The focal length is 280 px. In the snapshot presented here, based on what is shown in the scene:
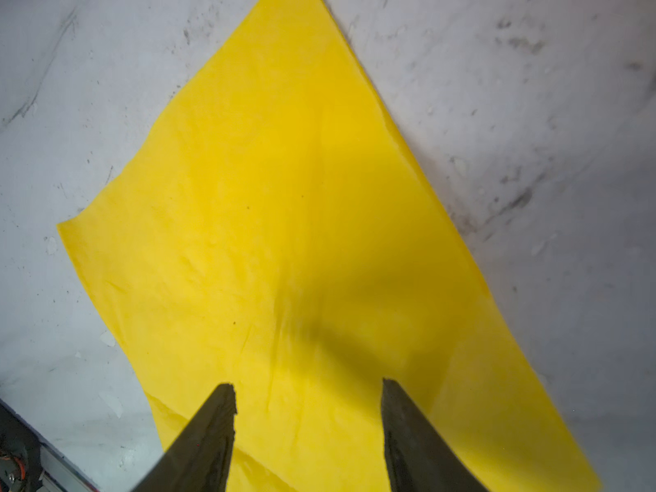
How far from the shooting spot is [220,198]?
125 millimetres

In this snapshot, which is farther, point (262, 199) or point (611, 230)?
point (262, 199)

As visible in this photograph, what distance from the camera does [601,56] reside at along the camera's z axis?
80 mm

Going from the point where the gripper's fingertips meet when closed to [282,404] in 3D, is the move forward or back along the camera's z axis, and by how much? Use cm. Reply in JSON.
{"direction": "forward", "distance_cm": 3.3}

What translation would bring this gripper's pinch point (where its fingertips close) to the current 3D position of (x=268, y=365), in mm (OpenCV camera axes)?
(-18, 4, 33)

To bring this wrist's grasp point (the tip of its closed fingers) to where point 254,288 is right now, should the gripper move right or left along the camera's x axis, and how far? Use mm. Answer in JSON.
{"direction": "left", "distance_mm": 25}

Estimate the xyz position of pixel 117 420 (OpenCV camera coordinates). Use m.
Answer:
(-0.150, 0.116, 0.186)

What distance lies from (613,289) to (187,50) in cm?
18.2

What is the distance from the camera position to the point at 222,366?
0.454 ft

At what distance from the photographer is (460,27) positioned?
0.292 ft

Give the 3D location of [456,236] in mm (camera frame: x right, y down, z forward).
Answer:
(42, -3, 96)

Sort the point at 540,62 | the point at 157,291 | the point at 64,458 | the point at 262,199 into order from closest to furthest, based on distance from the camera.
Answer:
1. the point at 540,62
2. the point at 262,199
3. the point at 157,291
4. the point at 64,458

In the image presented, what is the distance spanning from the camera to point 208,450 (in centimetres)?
7.0

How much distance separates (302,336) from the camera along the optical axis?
0.121 m

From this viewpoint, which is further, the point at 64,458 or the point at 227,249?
the point at 64,458

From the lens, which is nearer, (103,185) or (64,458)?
(103,185)

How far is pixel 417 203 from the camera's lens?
0.097m

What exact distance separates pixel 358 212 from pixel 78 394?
258 mm

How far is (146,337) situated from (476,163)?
7.32 inches

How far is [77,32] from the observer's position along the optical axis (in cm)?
15.1

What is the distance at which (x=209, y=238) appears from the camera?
0.130 m

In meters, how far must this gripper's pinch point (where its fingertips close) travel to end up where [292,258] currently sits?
0.048

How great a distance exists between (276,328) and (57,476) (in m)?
0.301

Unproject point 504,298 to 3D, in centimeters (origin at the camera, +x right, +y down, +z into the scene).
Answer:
(5.7, 1.6, 9.6)

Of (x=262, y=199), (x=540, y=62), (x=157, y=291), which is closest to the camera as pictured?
(x=540, y=62)

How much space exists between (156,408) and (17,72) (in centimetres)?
24.7
